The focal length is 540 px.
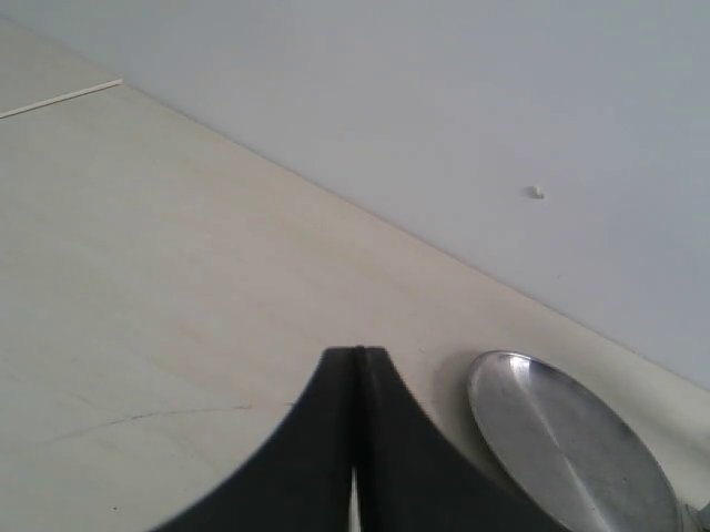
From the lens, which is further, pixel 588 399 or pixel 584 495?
pixel 588 399

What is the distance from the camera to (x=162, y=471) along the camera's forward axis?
29.8 cm

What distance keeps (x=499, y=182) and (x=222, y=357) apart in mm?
404

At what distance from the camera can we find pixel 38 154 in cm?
48.0

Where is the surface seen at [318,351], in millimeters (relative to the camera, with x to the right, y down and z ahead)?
(-27, 88, 434)

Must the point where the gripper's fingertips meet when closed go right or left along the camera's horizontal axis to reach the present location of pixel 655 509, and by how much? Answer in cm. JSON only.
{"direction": "right", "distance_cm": 24.6}

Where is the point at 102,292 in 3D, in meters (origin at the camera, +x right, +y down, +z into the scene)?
(-0.174, 0.036, 0.383)

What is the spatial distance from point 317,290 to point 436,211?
0.784 ft

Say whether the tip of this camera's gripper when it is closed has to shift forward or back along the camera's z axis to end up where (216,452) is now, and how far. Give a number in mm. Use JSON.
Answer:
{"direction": "forward", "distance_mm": 202}

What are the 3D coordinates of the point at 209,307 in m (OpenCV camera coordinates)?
(-0.110, 0.051, 0.420)

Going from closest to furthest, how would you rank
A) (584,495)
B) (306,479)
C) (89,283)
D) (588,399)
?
(306,479) < (89,283) < (584,495) < (588,399)

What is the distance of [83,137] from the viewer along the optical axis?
538 millimetres

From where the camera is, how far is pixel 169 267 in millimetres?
436

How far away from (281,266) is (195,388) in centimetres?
17.5

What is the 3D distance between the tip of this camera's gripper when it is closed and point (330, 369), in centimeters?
2.0

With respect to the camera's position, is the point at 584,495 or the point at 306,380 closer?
the point at 306,380

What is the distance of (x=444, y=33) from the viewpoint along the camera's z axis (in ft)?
1.919

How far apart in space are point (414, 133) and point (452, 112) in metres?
0.049

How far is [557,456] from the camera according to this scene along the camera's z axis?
46.3 centimetres

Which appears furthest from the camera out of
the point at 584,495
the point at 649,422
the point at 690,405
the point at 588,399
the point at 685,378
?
the point at 685,378

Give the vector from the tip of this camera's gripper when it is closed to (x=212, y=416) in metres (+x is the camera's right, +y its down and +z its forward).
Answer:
(-0.089, 0.077, 0.221)

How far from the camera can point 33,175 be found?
1.494 feet

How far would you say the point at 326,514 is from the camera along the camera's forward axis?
6.1 centimetres

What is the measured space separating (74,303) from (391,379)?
32.8 centimetres

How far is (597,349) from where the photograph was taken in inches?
26.58

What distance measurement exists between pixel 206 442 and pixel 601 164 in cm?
51.0

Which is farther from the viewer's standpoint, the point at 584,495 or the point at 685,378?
the point at 685,378
